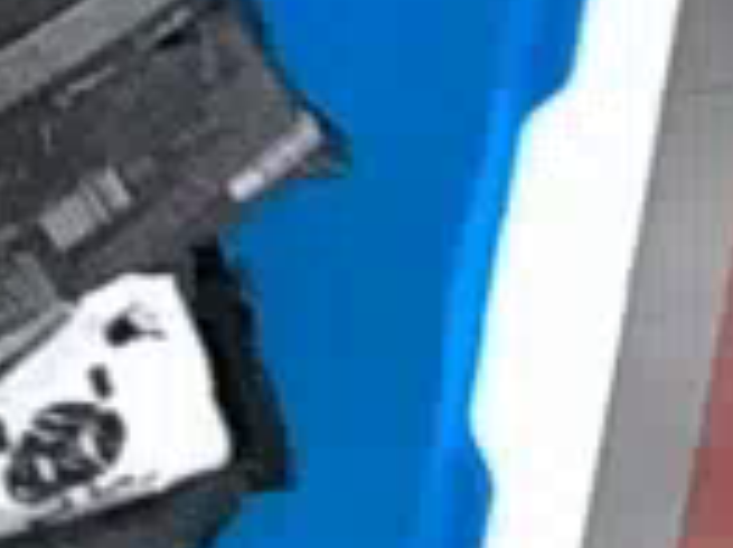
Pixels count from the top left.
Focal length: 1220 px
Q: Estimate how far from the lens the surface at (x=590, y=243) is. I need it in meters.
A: 0.434 m
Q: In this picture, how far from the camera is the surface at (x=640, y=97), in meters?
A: 0.432 m
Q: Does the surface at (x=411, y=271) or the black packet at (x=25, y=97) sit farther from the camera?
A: the surface at (x=411, y=271)
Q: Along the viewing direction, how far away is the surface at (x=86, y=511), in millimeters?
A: 241 mm
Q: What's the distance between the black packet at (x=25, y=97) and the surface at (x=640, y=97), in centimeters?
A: 28.9 cm
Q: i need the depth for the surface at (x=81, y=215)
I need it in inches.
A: 7.8 in
